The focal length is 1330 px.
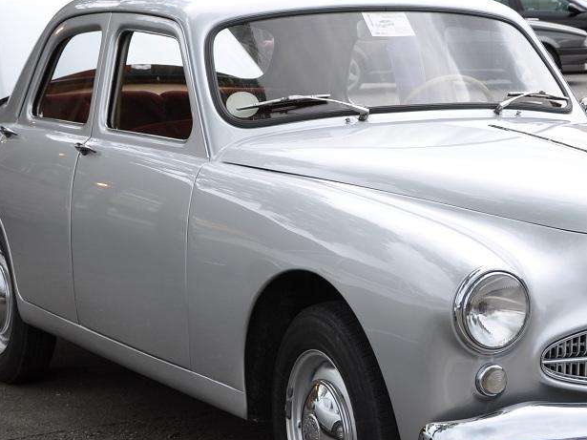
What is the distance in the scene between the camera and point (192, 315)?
455 cm

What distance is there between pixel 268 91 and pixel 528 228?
1351 millimetres

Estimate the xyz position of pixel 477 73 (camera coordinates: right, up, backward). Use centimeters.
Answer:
(71, 56, -509)

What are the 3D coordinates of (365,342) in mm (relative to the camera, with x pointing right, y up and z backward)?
(205, -350, -3809)

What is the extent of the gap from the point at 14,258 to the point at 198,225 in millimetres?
1634

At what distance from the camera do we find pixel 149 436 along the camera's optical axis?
5357 mm

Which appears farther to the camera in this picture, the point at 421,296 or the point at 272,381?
the point at 272,381

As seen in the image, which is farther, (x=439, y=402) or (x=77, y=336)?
(x=77, y=336)

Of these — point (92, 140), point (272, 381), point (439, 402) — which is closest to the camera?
point (439, 402)

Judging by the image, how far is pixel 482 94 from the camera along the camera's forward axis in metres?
5.04

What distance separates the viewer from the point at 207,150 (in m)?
4.66

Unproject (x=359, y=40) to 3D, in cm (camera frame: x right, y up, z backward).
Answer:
(24, 66, -491)

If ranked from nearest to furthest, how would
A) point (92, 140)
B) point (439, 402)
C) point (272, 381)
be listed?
point (439, 402)
point (272, 381)
point (92, 140)

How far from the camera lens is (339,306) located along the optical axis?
392cm

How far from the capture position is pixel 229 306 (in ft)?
14.3

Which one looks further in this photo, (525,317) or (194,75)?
(194,75)

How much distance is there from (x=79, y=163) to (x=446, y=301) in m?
2.27

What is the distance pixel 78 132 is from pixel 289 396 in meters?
1.85

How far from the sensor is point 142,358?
4.94 m

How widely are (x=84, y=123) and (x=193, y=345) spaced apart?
133cm

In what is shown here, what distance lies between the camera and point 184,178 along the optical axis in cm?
465

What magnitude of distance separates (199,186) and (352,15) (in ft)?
3.13

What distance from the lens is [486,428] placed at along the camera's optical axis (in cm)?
346
